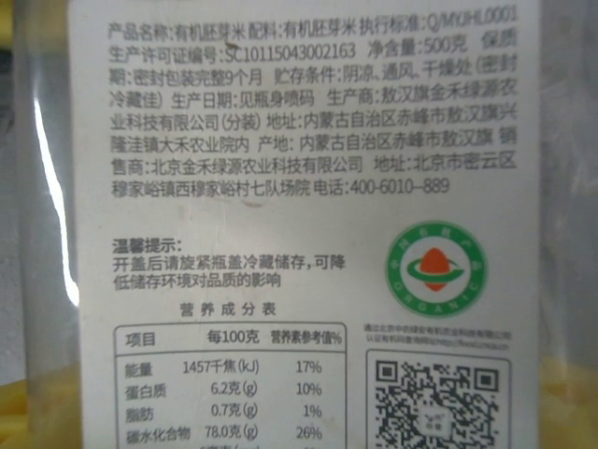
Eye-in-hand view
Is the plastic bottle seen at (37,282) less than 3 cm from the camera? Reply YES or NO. NO.
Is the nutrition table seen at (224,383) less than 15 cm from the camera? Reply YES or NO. YES.
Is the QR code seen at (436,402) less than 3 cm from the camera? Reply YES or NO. NO.
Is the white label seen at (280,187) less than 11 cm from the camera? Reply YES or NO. YES.
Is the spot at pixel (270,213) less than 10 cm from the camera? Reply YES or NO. YES.
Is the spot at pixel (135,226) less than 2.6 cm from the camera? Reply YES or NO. NO.
